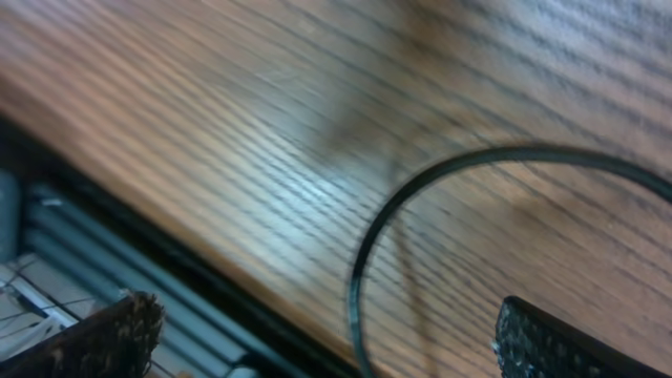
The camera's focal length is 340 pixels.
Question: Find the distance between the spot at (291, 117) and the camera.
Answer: Approximately 126 mm.

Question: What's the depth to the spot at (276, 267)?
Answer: Roughly 158 mm from the viewpoint.

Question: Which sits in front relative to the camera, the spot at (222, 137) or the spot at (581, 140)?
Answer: The spot at (581, 140).

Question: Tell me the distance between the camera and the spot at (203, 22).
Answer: It's roughly 120 mm from the lens.

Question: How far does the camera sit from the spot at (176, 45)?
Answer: Looks like 127 mm.

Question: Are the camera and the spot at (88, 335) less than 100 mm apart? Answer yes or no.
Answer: Yes.

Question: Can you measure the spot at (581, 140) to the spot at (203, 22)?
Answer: About 130 mm, straight-line.

